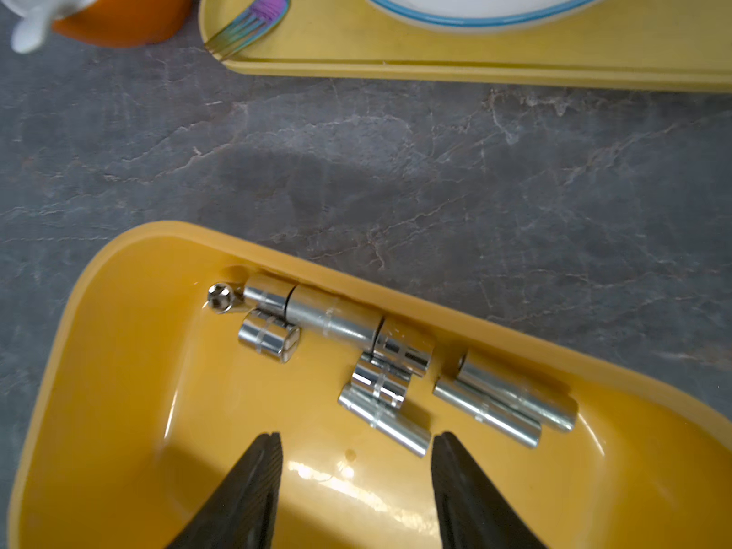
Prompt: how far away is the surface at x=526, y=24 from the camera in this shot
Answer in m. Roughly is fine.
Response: roughly 0.14 m

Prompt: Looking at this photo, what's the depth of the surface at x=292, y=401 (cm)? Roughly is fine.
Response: roughly 16 cm

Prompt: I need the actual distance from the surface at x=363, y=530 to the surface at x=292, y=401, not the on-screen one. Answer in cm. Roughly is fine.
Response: roughly 7 cm

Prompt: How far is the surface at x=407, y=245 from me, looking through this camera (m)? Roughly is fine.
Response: roughly 0.16 m

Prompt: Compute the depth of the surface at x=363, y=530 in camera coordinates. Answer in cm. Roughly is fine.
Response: roughly 15 cm

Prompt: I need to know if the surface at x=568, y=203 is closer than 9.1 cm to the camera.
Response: no

